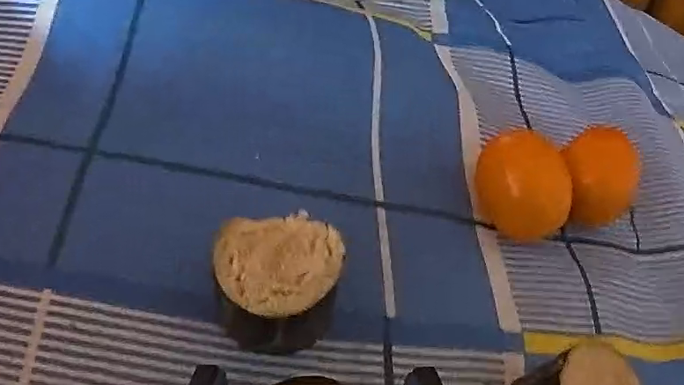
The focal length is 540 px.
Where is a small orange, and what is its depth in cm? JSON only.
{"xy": [520, 171], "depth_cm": 17.0}
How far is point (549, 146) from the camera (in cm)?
17.4
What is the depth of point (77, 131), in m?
0.16
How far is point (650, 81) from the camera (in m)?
0.29
